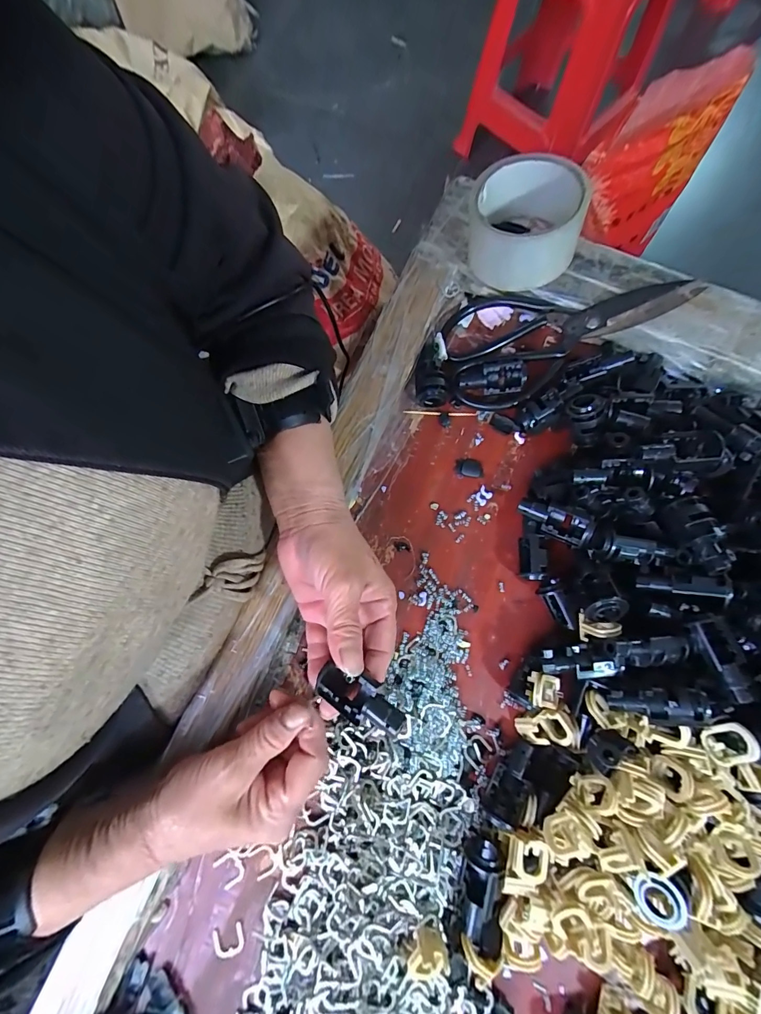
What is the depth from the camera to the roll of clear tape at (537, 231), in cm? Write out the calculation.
Edge pixels: (529, 154), (529, 290)
Actual size across the line of sight ≈ 10.9 cm
Size in the image = 290 - 154 = 136 px
Focal length ≈ 400 px
Depth = focal length * actual size / size in the image = 400 * 10.9 / 136 = 32.1 cm
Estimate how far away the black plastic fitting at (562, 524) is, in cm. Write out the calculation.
Edge pixels: (518, 504), (596, 537)
Actual size across the line of sight ≈ 6.2 cm
Size in the image = sqrt((596 - 518)^2 + (537 - 504)^2) = 85 px
Depth = focal length * actual size / size in the image = 400 * 6.2 / 85 = 29.2 cm
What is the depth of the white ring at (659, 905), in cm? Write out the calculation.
Edge pixels: (638, 874), (683, 929)
Actual size across the line of sight ≈ 4.2 cm
Size in the image = sqrt((683 - 638)^2 + (929 - 874)^2) = 71 px
Depth = focal length * actual size / size in the image = 400 * 4.2 / 71 = 23.7 cm
